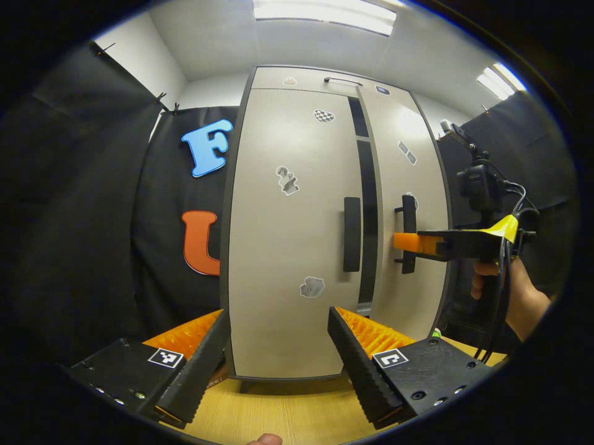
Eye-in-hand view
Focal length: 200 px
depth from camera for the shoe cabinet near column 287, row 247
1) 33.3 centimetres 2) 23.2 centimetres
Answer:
1
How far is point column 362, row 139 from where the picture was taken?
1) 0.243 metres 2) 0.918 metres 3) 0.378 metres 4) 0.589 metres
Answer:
3
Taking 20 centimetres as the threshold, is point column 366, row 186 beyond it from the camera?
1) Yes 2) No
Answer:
1
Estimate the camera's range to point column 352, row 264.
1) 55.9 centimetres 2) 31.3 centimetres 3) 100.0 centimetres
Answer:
2
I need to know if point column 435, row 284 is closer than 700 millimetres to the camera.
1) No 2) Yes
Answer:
2
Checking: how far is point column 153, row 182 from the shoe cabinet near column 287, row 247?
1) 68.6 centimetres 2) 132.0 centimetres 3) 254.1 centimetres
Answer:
1
